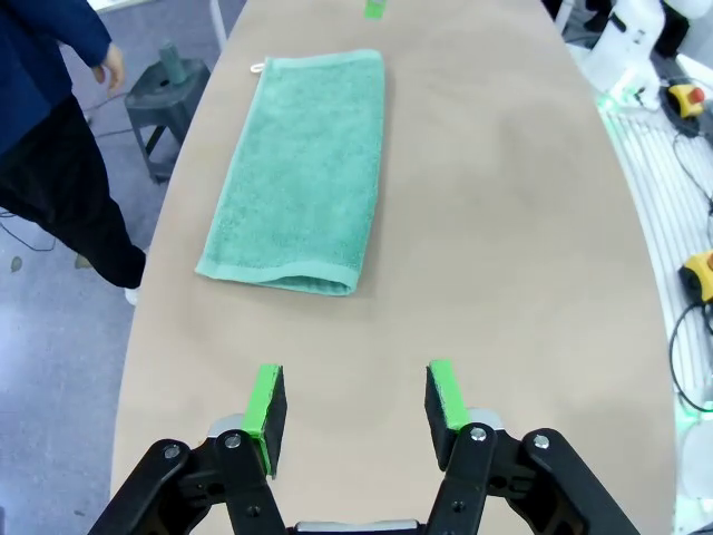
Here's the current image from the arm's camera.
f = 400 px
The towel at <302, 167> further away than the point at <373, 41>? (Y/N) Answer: N
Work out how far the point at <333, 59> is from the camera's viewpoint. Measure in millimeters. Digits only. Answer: 533
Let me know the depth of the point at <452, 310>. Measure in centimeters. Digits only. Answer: 38.9
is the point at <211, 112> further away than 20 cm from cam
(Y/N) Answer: Y
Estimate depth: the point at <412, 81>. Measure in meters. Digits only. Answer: 0.523
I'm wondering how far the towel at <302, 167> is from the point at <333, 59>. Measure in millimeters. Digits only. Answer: 207
